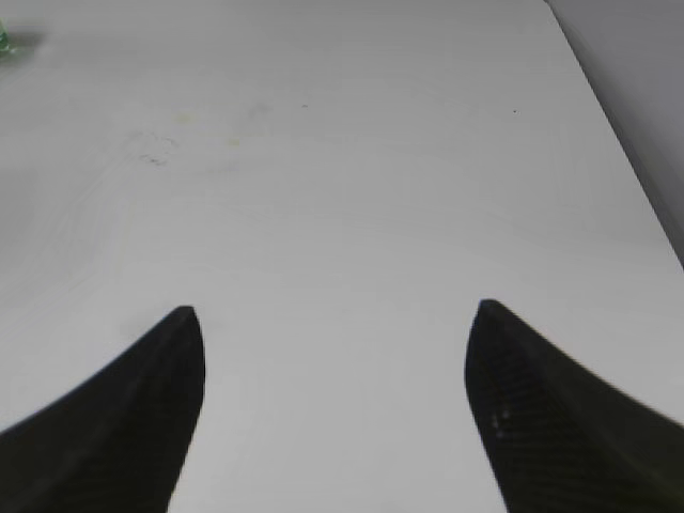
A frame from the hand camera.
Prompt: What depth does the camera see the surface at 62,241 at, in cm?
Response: 37.0 cm

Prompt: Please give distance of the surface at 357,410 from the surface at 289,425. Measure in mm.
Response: 39 mm

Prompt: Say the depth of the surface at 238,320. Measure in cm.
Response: 33.3 cm

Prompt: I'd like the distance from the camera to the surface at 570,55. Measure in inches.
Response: 20.5 in

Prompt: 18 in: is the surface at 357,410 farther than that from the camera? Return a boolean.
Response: false

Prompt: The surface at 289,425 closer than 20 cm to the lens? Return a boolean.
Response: false

